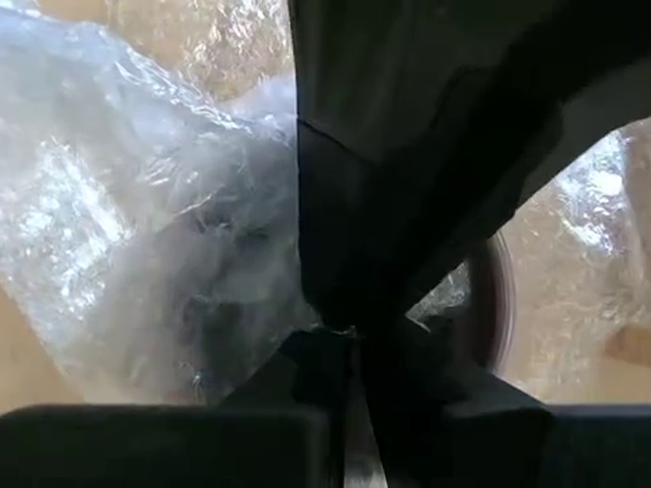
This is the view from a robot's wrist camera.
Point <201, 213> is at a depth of 14.0 cm.
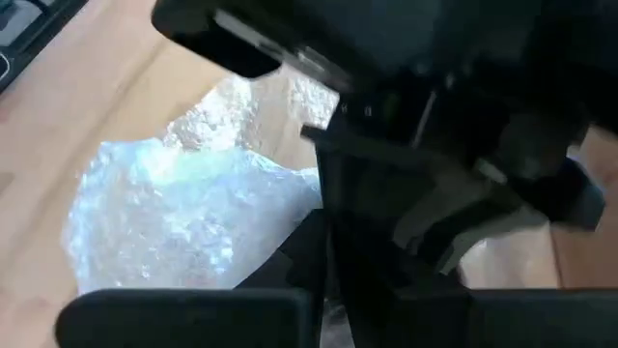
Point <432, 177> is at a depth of 8.3 cm.
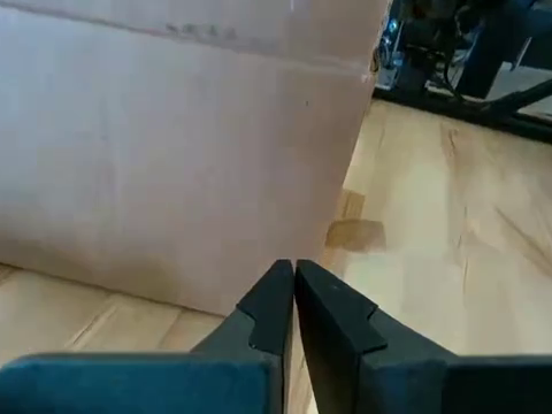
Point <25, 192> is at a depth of 17.9 cm.
